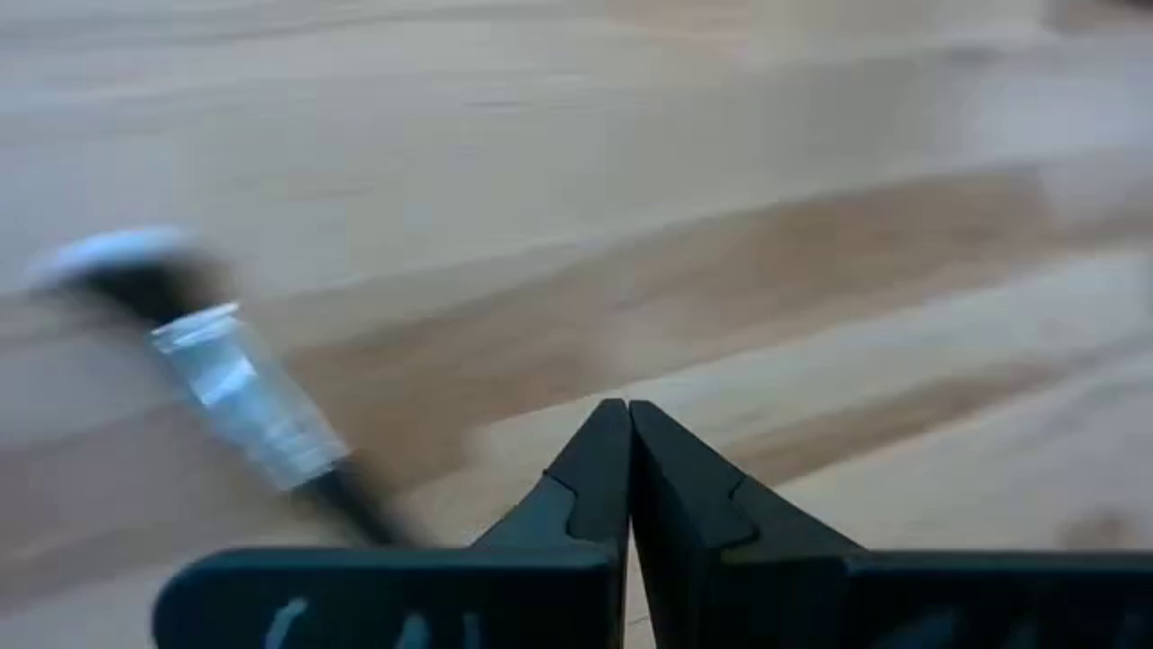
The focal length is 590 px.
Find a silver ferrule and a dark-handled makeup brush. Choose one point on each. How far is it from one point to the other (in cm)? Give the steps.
Silver ferrule: at (265, 417), depth ≈ 14.3 cm
Dark-handled makeup brush: at (137, 269), depth ≈ 13.5 cm
Difference in the image plane ≈ 4.4 cm
Depth difference = 14.3 − 13.5 = 0.8 cm
Total distance = √(difference in the image plane² + depth difference²) = √(4.4² + 0.8²) = 4.5 cm
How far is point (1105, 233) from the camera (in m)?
0.232
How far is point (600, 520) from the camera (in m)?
0.063
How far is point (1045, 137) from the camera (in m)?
0.223
